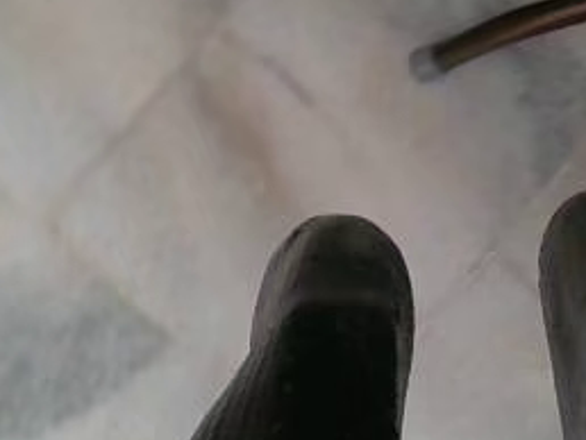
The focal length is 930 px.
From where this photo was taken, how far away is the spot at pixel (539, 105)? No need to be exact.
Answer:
27 in
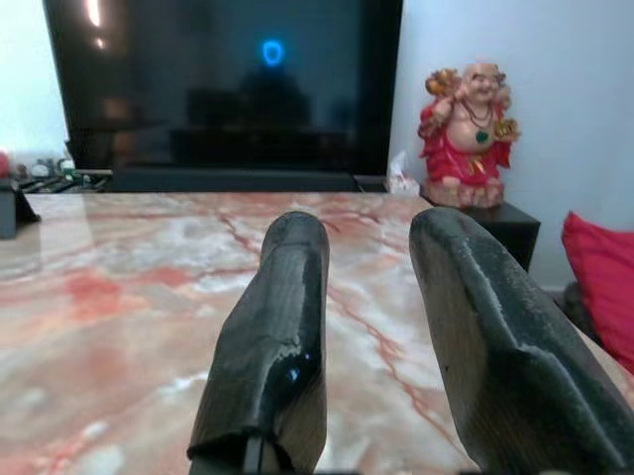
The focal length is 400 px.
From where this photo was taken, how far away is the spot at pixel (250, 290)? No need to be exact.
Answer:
3 in
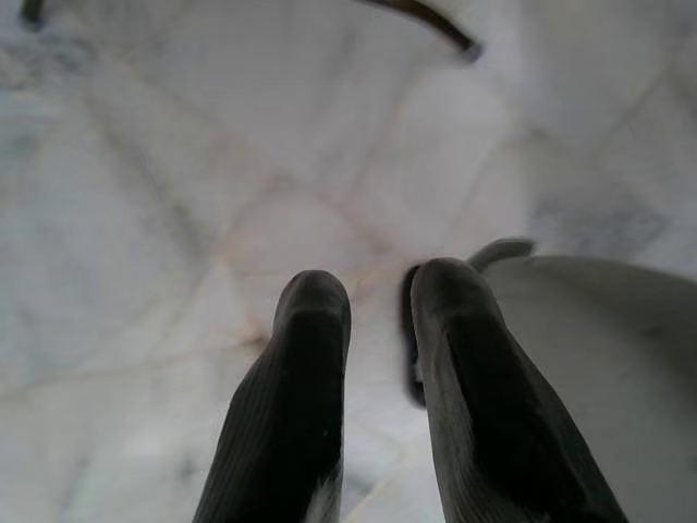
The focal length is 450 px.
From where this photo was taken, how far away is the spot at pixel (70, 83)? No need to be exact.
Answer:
24 in
